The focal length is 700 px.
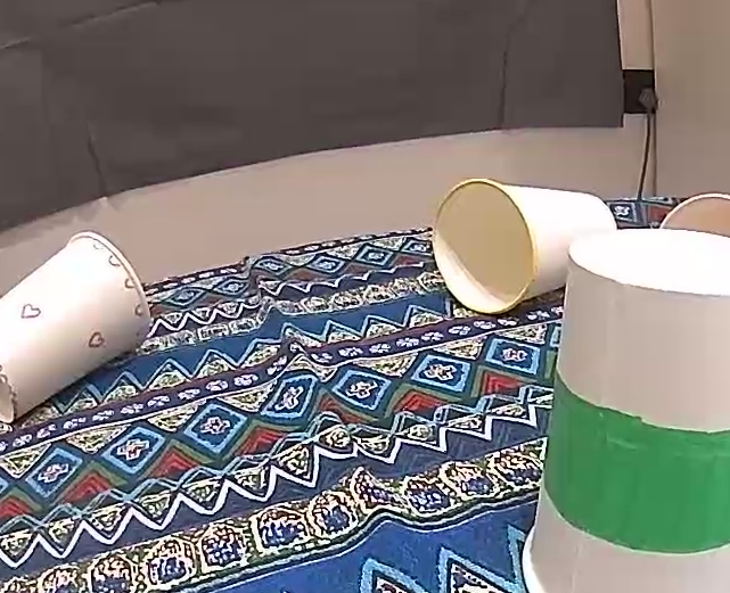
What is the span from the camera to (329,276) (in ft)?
1.554

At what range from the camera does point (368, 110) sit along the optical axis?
1.137 metres

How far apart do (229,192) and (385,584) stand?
1.009m

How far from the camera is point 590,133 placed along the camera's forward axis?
1.227 meters

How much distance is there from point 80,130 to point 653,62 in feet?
3.299

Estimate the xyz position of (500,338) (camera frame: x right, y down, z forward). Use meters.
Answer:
(0.065, 0.020, 0.337)

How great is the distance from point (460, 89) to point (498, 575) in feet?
3.535

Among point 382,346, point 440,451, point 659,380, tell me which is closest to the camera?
point 659,380

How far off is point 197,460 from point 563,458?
15.6cm

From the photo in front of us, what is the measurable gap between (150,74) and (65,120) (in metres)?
0.151

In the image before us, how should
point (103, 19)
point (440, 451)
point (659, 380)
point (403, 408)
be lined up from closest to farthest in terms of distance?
point (659, 380)
point (440, 451)
point (403, 408)
point (103, 19)

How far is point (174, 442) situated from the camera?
0.275 metres

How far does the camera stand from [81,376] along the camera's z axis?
13.58 inches

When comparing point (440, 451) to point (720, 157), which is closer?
point (440, 451)

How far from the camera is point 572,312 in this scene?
0.486ft

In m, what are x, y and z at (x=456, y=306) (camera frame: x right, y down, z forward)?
(0.050, 0.005, 0.386)

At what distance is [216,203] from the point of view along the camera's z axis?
112.9 centimetres

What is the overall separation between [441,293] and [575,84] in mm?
935

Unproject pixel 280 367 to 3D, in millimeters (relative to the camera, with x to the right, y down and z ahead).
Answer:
(-39, 32, 327)

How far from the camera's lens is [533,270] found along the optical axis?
34.5cm

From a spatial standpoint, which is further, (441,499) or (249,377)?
(249,377)

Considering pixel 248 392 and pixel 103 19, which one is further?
pixel 103 19

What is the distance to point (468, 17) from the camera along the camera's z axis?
112.3 cm
